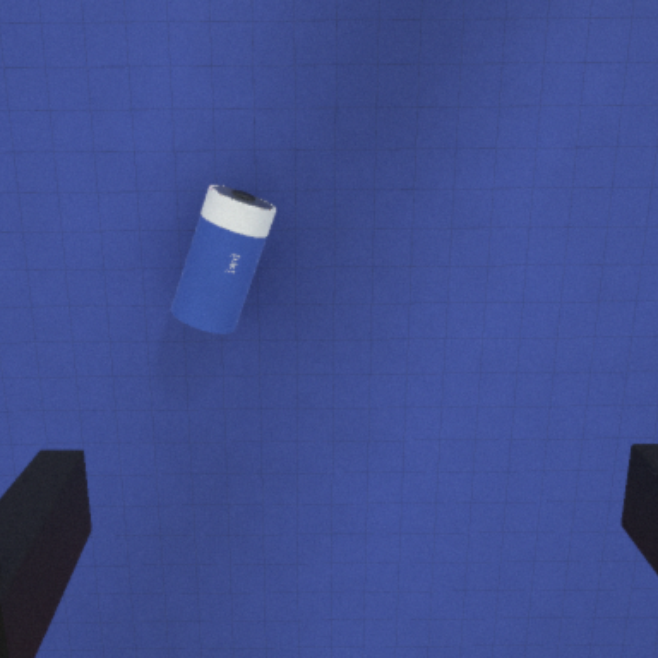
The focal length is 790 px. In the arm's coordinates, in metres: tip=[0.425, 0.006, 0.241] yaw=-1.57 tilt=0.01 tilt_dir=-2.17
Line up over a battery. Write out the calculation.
Battery: pixel (221, 259)
Going straight down, the gripper lands at: (316, 249)
Gap right in the image ≈ -0.035 m
Gap up in the image ≈ 0.002 m
Image right, in the arm's axes = (cos(yaw), sin(yaw)) = (cos(-1.57), sin(-1.57)) = (0.001, -1.000)
Image up, in the arm's axes = (-sin(yaw), cos(yaw)) = (1.000, 0.001)
Move = gap right × image right + gap up × image up = -0.035 × (0.001, -1.000) + 0.002 × (1.000, 0.001) = (0.002, 0.035) m
Goal = tip + move = (0.425, 0.006) + (0.002, 0.035) = (0.427, 0.041) m
Distance to move = √(0.002² + 0.035²) = 0.035 m
Already lined up (within 0.02 m)? 0.035 ≥ 0.02, so no
